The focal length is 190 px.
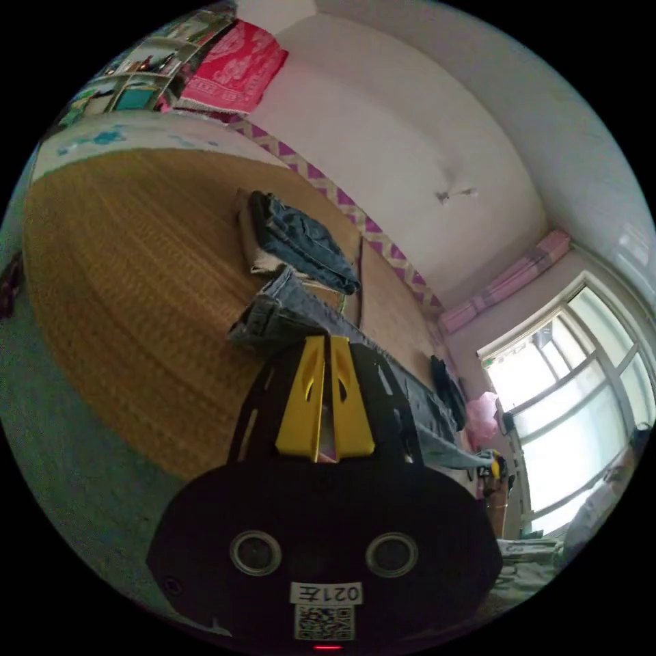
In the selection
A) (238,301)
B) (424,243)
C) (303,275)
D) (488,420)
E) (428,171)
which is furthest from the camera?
(424,243)

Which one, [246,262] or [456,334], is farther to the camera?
[456,334]

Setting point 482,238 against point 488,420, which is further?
point 482,238

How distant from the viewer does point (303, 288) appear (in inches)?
21.01

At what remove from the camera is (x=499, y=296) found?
186.0cm

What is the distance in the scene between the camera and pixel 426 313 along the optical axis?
2241mm

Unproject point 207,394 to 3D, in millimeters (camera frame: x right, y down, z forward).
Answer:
(-182, 89, 240)

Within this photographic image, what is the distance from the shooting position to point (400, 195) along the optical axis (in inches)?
69.10

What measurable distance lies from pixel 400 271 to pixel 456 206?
1.089m

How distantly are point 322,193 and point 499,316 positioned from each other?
2551 millimetres

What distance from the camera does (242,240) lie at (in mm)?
440

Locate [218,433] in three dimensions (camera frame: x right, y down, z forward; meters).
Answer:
(-0.158, 0.139, 0.221)

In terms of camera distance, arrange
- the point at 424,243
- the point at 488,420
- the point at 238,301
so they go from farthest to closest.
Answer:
the point at 424,243
the point at 488,420
the point at 238,301

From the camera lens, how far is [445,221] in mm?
1830

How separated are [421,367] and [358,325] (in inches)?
21.49

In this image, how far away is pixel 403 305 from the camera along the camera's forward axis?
5.006ft

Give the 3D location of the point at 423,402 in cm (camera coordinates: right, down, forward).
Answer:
(40.9, 30.6, 77.9)

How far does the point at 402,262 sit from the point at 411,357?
1.681 meters

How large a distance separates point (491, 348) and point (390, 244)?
68.70 inches

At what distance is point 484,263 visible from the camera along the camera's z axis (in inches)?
78.83

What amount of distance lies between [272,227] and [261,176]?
0.885 meters

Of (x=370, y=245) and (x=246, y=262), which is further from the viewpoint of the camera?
(x=370, y=245)

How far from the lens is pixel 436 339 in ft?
6.322
